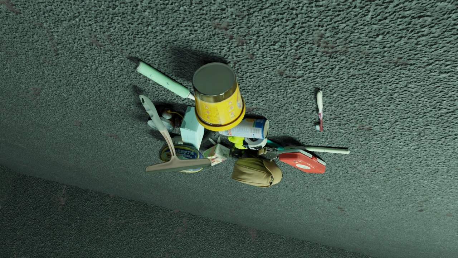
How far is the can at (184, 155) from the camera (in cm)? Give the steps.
Opposite edges: (159, 150), (204, 157)
Real size across the line of sight ~ 13.9 cm
Size in the image = sqrt((204 - 159)**2 + (157 - 150)**2) = 46 px
Focal length ~ 330 px
Depth = focal length * real size / size in the image = 330 * 13.9 / 46 = 99.7 cm
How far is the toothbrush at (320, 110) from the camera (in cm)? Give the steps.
Opposite edges: (319, 89), (319, 130)
Real size across the line of sight ~ 9.7 cm
Size in the image = 130 - 89 = 41 px
Depth = focal length * real size / size in the image = 330 * 9.7 / 41 = 78.1 cm
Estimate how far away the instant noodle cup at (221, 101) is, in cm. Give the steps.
Opposite edges: (218, 62), (218, 131)
Real size across the line of sight ~ 15.2 cm
Size in the image = 131 - 62 = 69 px
Depth = focal length * real size / size in the image = 330 * 15.2 / 69 = 72.7 cm
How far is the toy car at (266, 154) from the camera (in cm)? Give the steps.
Opposite edges: (257, 151), (278, 154)
Real size across the line of sight ~ 6.7 cm
Size in the image = sqrt((278 - 257)**2 + (154 - 151)**2) = 21 px
Depth = focal length * real size / size in the image = 330 * 6.7 / 21 = 105.3 cm
